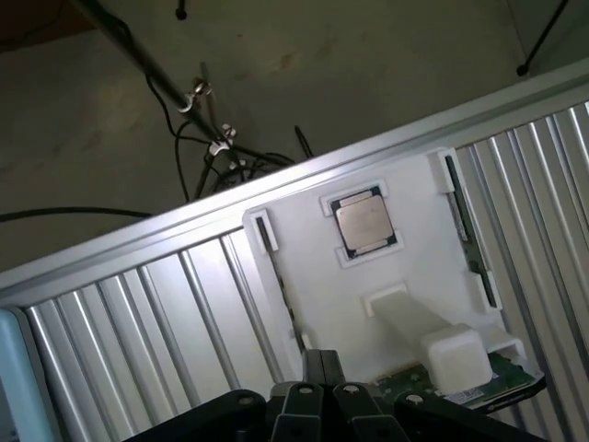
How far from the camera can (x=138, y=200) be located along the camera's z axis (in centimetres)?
115.7

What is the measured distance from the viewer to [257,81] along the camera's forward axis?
116.5cm

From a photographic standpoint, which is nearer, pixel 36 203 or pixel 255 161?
pixel 255 161

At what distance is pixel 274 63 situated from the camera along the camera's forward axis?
1.17 m

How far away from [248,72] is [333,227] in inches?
39.27

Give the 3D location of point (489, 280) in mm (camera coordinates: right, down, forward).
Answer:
(163, 46, 300)

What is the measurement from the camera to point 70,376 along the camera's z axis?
323mm

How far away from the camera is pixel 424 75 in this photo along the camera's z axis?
3.866 ft

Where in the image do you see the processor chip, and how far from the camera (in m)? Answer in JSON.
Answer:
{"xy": [365, 224], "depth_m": 0.307}

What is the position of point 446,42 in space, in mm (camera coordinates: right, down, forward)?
(505, -602, 1184)

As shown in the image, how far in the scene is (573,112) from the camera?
13.21 inches

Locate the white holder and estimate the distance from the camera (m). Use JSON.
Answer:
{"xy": [405, 267], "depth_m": 0.322}

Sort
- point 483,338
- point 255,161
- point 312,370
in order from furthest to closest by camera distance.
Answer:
point 255,161 → point 483,338 → point 312,370

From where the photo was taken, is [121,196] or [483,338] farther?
[121,196]

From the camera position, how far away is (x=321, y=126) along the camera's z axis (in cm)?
116.3

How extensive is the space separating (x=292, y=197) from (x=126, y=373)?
21.8cm

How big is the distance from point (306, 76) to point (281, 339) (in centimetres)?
102.5

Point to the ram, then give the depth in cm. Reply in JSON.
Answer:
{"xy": [467, 226], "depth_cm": 30.5}

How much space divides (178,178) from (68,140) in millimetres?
376

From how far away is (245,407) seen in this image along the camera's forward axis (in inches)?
3.90
